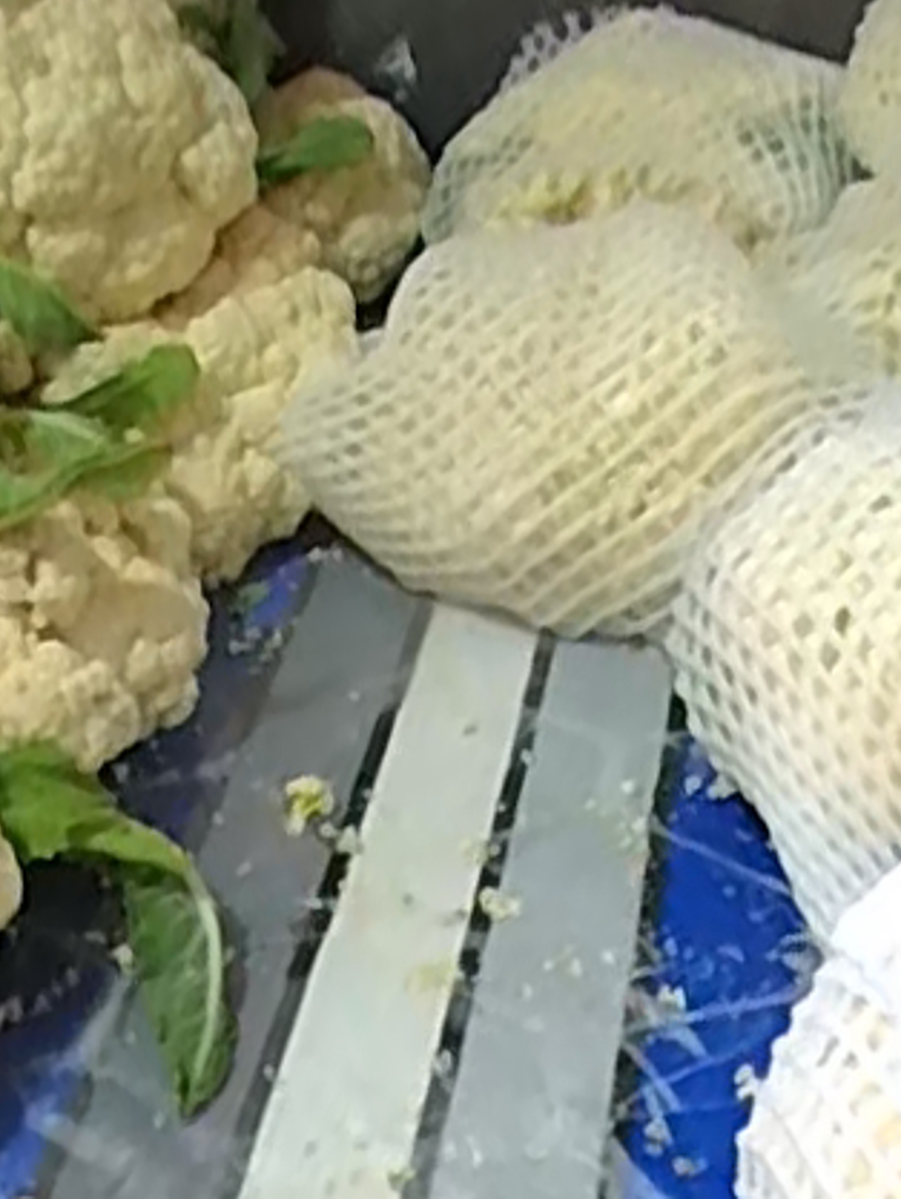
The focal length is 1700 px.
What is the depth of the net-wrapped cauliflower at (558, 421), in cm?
72.6
